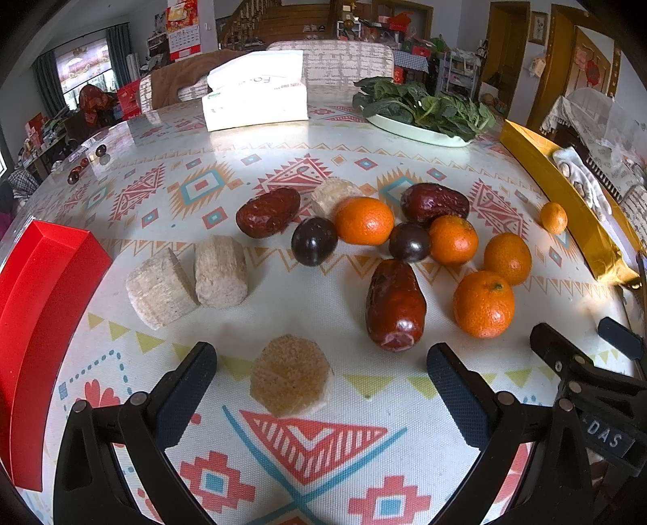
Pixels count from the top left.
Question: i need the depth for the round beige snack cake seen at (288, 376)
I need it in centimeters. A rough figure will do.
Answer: approx. 8 centimeters

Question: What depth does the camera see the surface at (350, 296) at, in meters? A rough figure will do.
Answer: approx. 0.13 meters

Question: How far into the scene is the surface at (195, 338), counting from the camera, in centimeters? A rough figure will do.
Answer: approx. 12 centimeters

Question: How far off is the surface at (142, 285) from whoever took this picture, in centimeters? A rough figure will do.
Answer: approx. 10 centimeters

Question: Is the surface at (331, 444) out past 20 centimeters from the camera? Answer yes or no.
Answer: no

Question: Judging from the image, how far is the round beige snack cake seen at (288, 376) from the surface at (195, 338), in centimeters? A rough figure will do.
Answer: approx. 6 centimeters

